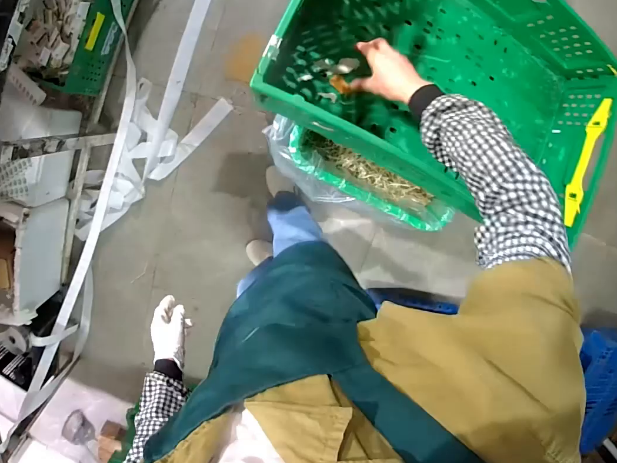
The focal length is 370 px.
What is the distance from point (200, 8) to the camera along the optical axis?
113.1 cm

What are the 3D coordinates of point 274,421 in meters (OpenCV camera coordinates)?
(-0.019, 0.129, 0.222)

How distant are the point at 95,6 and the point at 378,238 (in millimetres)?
1296

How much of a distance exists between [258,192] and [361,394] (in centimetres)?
113.2

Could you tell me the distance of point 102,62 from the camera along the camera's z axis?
939mm

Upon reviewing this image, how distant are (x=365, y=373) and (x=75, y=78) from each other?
1064mm

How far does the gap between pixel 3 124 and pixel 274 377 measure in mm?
1046

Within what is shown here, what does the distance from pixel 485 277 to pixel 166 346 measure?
19.40 inches

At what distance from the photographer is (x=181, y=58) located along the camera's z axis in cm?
117.4

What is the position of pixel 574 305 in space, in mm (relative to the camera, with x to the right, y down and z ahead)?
(211, 63, 225)

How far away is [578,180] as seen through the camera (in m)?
0.54

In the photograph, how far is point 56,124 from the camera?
86.4 cm

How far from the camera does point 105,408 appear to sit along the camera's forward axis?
1.59 meters

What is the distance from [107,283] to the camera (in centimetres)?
137.0

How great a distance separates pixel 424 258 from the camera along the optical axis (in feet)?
4.86

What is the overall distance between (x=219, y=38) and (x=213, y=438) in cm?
130.5

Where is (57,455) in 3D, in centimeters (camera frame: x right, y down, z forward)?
(-154.8, 154.5, 162.4)

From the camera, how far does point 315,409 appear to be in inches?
8.69
